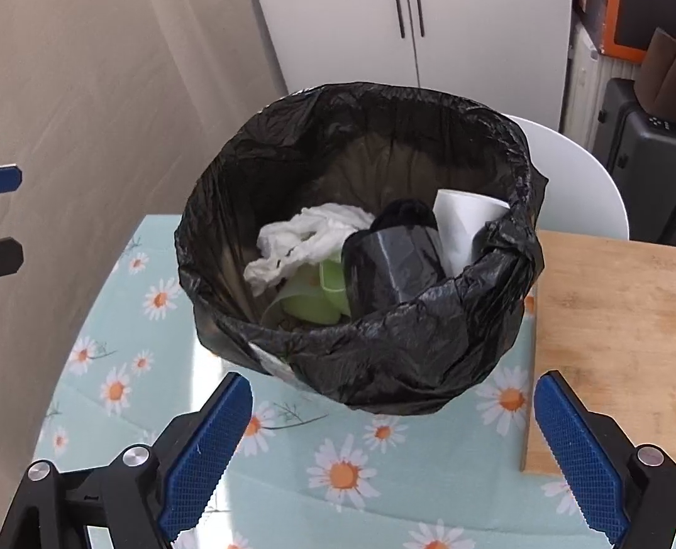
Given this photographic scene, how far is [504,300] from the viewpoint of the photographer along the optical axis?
15.7cm

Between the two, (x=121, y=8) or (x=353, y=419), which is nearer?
(x=353, y=419)

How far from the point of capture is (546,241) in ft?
1.184

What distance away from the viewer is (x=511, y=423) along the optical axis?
11.37 inches

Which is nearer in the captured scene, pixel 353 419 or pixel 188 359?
pixel 353 419

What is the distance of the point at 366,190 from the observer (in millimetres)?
388

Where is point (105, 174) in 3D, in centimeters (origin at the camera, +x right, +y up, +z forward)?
(-50.9, 20.9, 70.8)

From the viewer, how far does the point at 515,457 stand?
270 millimetres

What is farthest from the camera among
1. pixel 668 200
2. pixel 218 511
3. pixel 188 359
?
pixel 668 200

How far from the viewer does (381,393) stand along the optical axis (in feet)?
0.662

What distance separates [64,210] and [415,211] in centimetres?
72.1

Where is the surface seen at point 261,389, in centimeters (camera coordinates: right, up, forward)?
(-7.8, -11.4, 36.9)

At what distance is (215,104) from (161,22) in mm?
310

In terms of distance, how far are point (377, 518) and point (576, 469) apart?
25.2 centimetres

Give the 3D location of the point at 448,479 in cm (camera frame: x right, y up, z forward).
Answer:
(8.6, -17.0, 27.7)

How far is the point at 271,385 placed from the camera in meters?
0.369

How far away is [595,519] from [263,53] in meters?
1.425

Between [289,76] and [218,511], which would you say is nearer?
[218,511]

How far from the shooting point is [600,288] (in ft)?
1.032

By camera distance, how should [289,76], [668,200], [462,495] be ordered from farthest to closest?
[289,76] → [668,200] → [462,495]

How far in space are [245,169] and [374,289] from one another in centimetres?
16.9

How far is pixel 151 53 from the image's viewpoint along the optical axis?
737mm

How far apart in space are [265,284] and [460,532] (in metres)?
0.256
